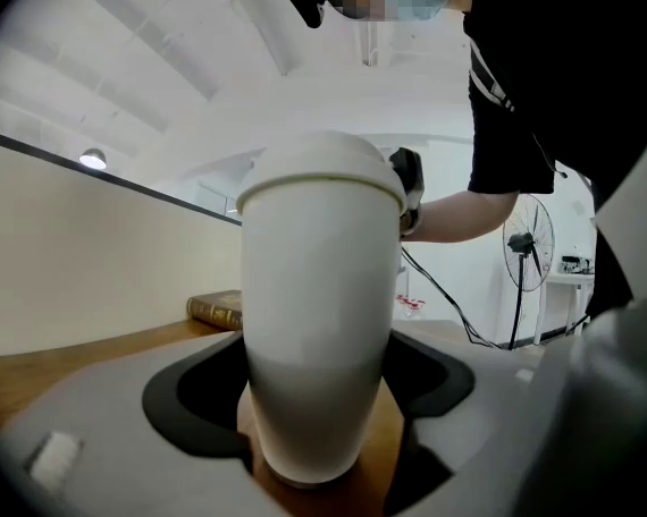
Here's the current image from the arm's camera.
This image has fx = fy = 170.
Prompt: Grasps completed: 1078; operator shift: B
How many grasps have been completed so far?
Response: 1078 grasps

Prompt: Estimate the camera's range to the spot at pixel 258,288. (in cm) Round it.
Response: 6 centimeters.

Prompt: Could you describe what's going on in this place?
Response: A gripper is positioned around a pale, lidded object on a wooden surface, with a decorated brown book lying nearby. A person in dark clothing stands to the right, reaching an arm in behind it. The room has a white ceiling, a hanging lamp and a standing fan in the background.

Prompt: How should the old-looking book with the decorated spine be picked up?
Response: Grip it gently around its closed covers so the spine and pages aren't strained.

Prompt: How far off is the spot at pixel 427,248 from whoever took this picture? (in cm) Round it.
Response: 182 centimeters.

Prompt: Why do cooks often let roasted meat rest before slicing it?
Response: Resting helps the meat hold on to its juices when it's cut.

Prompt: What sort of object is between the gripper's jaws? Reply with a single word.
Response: Cup

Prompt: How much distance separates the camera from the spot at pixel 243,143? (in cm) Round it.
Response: 176 centimeters.

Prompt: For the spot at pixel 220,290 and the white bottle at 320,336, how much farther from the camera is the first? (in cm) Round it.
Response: 38 centimeters.

